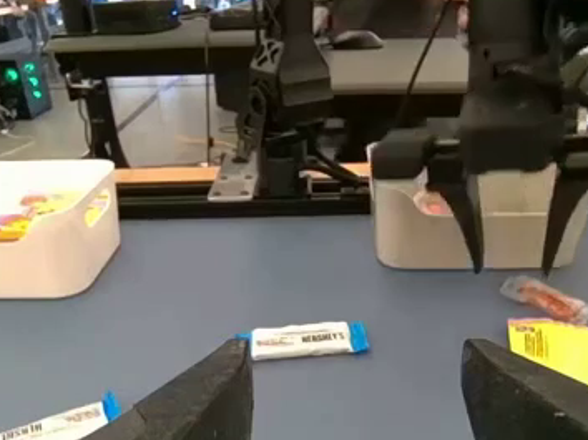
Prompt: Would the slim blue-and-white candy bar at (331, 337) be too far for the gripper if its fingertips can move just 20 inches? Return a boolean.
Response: false

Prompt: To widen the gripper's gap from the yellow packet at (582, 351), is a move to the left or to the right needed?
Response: left

